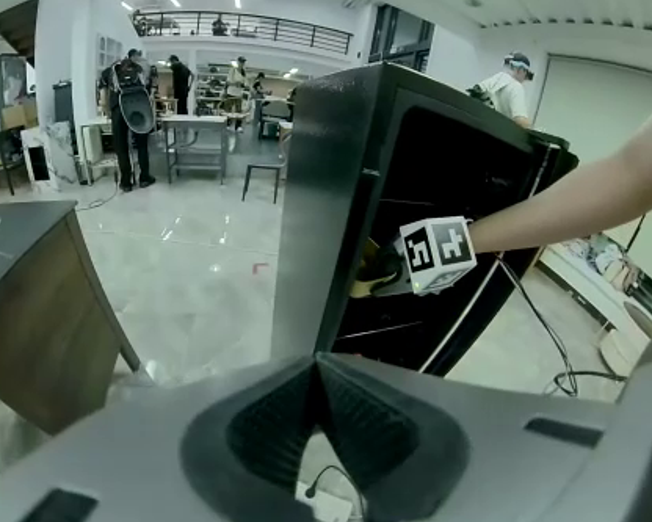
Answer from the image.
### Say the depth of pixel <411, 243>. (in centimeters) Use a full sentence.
Looking through the camera, pixel <411, 243> is about 31.1 cm away.

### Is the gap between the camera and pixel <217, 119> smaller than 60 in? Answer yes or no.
no

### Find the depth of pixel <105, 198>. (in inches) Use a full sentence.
The camera is separated from pixel <105, 198> by 75.5 in.

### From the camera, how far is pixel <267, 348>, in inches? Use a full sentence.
Pixel <267, 348> lies at roughly 42.6 in from the camera.

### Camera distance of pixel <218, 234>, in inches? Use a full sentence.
The range from the camera to pixel <218, 234> is 69.5 in.

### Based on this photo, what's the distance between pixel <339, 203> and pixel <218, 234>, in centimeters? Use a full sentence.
In the real scene, pixel <339, 203> and pixel <218, 234> are separated by 172.4 cm, point to point.

